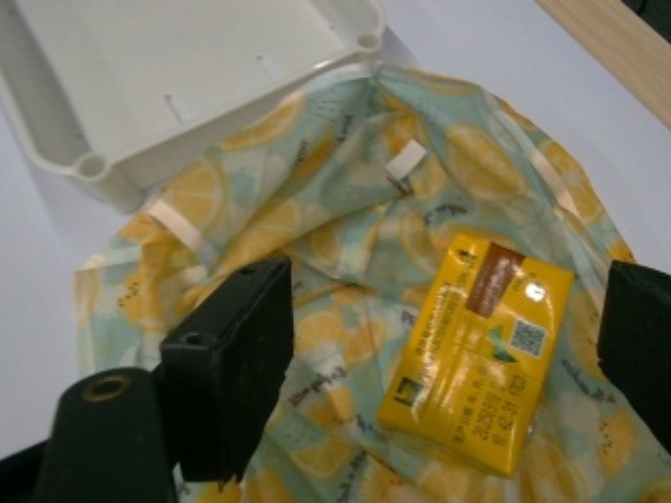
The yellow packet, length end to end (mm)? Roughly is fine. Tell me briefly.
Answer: 61 millimeters end to end.
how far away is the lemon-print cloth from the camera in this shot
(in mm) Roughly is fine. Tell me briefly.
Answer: I'd say 236 millimeters.
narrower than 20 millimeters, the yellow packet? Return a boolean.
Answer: False
